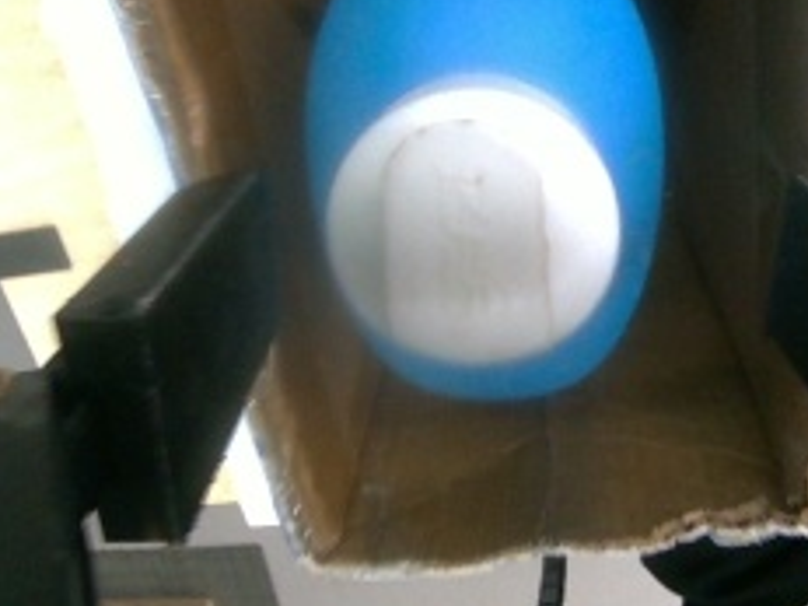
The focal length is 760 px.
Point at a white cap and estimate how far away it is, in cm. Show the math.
Pixel: (470, 222)
Opposite edges: (327, 225), (617, 225)
Apparent span = 617 - 327 = 290 px
Actual span: about 3.3 cm
Distance = focal length * actual span / apparent span = 760 * 3.3 / 290 = 8.6 cm
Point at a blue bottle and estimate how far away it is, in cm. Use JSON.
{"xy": [487, 117], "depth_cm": 7.9}
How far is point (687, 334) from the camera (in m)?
0.17
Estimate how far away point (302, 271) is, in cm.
15.0
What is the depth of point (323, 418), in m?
0.15
